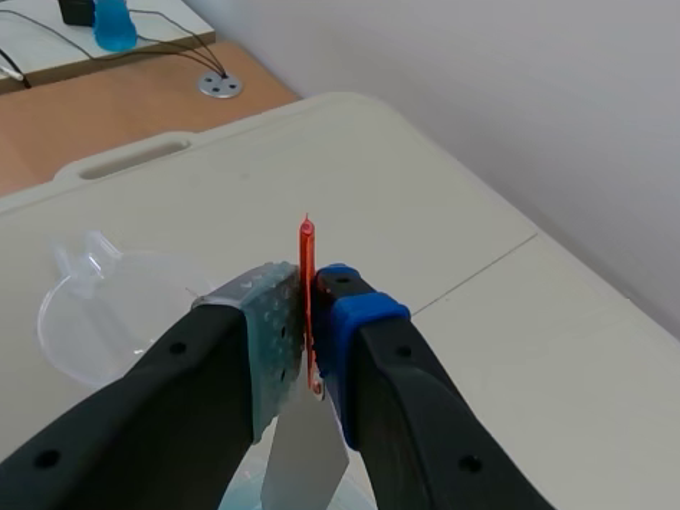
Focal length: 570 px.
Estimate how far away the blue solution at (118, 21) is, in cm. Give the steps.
Physical span ~ 5.7 cm
Opposite edges: (95, 21), (131, 21)
Apparent span = 131 - 95 = 36 px
Distance = focal length * physical span / apparent span = 570 * 5.7 / 36 = 90.2 cm
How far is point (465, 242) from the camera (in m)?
0.518
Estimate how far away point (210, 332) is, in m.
0.093
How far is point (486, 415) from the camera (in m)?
0.411
